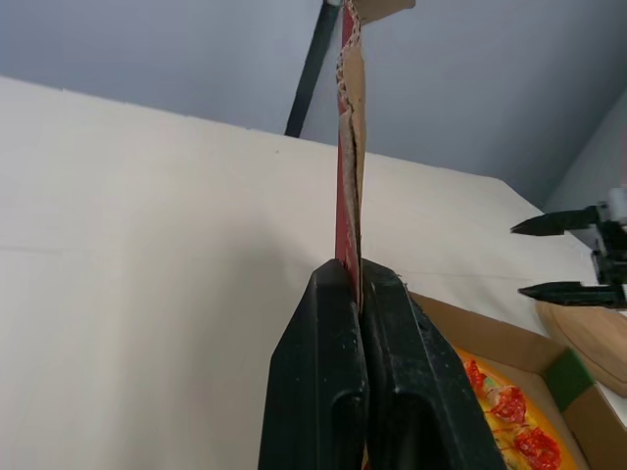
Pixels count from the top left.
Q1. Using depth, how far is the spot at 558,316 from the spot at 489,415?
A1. 26.7 cm

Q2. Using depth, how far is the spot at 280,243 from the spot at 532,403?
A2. 29.4 cm

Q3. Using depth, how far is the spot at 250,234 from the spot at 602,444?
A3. 37.1 cm

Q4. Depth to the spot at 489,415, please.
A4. 29.1 cm

